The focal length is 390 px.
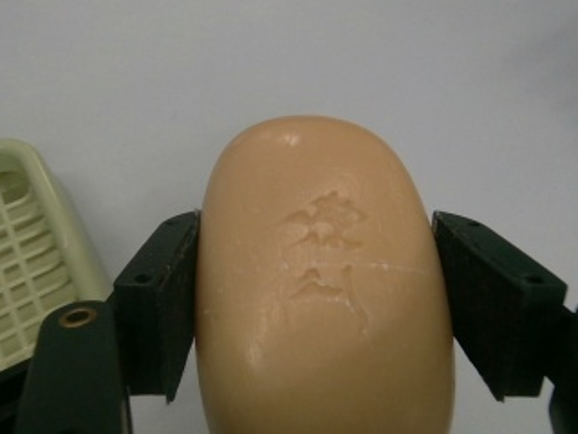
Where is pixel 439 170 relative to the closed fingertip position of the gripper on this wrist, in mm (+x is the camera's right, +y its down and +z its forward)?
(80, -34, 114)

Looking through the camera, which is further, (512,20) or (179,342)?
(512,20)

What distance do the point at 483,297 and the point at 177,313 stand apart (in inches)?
2.34

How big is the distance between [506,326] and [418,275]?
0.058ft

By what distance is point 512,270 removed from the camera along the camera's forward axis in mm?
72

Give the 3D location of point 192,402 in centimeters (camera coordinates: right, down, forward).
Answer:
(-3.8, 7.3, 15.2)

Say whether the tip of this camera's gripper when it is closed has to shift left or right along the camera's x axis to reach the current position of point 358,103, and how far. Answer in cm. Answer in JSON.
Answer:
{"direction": "right", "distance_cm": 3.8}

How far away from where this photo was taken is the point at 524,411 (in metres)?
0.163

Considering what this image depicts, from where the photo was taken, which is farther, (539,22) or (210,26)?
(539,22)

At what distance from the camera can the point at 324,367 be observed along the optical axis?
69 millimetres

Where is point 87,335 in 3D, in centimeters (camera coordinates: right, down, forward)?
(-3.2, 1.9, 6.0)

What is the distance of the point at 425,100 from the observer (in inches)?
10.16

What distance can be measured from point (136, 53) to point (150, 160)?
9.3 cm

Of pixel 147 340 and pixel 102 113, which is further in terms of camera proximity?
pixel 102 113

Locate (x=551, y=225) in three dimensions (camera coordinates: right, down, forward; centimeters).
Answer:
(14.2, 0.4, 21.5)

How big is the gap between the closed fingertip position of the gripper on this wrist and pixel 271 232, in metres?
0.035

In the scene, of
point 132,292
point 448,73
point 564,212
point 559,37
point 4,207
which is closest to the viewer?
point 132,292

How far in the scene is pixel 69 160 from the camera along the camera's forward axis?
0.206 m

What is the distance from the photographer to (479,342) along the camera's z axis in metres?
0.078

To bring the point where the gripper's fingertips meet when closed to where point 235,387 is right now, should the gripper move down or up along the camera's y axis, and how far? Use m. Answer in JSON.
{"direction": "down", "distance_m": 0.023}

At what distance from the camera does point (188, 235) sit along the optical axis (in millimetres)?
87

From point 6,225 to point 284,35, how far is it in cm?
21.3

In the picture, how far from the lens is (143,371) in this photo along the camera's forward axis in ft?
0.226

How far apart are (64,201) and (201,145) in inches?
3.25

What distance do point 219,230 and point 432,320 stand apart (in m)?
0.047

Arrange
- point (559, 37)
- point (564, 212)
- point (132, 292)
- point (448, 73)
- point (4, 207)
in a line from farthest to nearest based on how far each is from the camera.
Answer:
point (559, 37) > point (448, 73) > point (564, 212) > point (4, 207) > point (132, 292)

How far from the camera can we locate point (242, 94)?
24.5 cm
